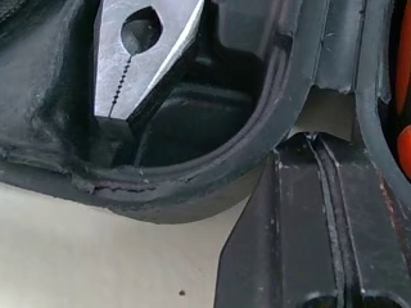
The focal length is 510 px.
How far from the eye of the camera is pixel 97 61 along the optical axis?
0.10 m

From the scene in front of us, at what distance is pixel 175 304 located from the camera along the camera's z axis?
127 mm

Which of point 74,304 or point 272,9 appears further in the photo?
point 74,304

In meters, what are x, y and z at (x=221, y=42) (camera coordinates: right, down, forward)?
(0.003, -0.023, 0.104)

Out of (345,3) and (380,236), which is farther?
(345,3)

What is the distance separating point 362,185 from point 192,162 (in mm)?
33

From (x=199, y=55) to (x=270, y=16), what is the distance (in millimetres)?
18

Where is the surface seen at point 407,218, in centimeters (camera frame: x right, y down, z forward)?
(2.8, 0.9, 6.7)

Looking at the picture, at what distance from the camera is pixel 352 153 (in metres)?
0.08

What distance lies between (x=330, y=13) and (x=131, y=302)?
8.2cm

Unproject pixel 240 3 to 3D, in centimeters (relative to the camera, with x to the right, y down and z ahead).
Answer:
(0.7, -3.2, 10.5)

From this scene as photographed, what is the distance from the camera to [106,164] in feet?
0.34

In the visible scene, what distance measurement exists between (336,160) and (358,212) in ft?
0.05

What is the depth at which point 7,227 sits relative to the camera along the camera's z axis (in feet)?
0.45

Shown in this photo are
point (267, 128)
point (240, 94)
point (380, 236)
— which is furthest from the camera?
point (240, 94)

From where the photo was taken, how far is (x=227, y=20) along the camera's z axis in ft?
0.34

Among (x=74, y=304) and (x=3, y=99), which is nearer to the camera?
(x=3, y=99)

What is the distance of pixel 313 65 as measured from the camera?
94 mm

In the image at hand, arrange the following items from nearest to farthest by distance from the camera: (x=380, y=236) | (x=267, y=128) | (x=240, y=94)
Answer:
(x=380, y=236) < (x=267, y=128) < (x=240, y=94)

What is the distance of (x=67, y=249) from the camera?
133mm

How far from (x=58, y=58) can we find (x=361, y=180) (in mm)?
65

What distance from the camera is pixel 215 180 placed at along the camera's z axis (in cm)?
8.9

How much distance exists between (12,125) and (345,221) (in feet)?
0.21
